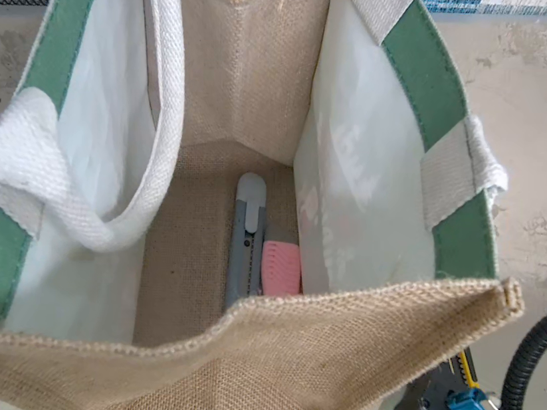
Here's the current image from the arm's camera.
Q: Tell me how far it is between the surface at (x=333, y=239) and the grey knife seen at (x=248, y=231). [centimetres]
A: 10.8
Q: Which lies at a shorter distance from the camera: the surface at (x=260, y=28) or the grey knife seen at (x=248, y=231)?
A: surface at (x=260, y=28)
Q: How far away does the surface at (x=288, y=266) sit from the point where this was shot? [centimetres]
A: 38.0
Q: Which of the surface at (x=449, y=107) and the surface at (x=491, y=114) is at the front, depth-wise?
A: surface at (x=449, y=107)
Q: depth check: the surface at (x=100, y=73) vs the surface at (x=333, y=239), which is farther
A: surface at (x=333, y=239)
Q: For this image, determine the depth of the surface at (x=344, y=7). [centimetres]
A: 27.3
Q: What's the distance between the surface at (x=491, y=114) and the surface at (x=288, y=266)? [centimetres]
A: 32.4
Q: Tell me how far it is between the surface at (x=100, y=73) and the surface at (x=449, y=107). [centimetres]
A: 16.2
